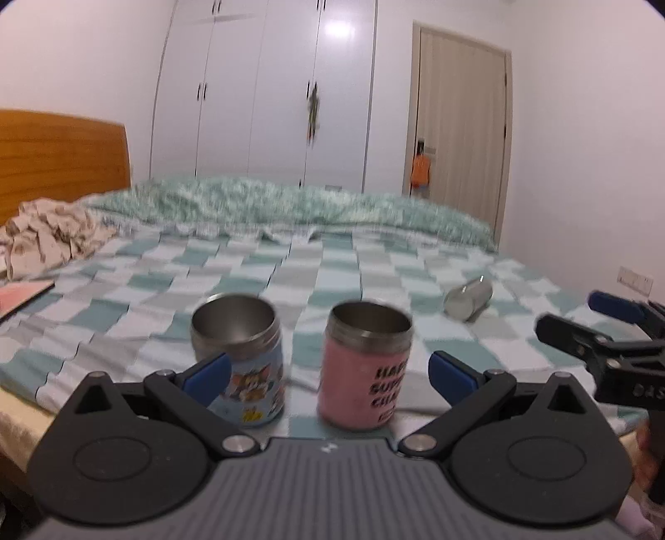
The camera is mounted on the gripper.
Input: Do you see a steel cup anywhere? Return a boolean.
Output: True
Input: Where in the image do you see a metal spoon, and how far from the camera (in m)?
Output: No metal spoon in this image.
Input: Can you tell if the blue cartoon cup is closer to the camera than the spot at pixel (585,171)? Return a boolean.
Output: True
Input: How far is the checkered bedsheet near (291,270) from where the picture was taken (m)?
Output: 0.73 m.
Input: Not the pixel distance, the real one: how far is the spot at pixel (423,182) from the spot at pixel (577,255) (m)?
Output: 1.23 m.
